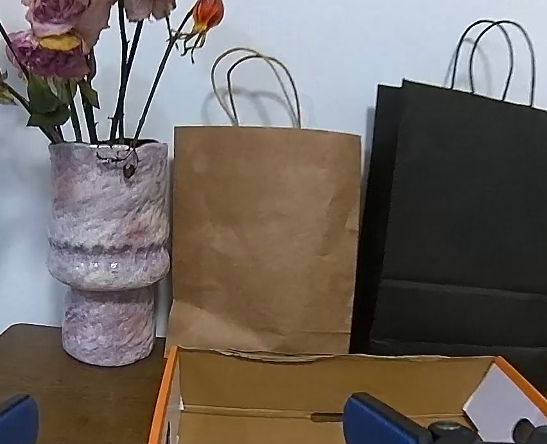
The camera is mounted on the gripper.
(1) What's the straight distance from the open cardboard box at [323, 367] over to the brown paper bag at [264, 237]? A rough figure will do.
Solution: 16 cm.
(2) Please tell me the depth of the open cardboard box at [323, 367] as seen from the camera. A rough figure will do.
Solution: 42 cm.
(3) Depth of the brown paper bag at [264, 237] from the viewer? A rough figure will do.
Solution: 51 cm.
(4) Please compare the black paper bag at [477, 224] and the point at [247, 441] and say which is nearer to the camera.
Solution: The point at [247, 441].
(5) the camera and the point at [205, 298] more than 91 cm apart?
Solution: No.
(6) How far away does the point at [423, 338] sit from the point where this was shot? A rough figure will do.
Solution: 49 cm.
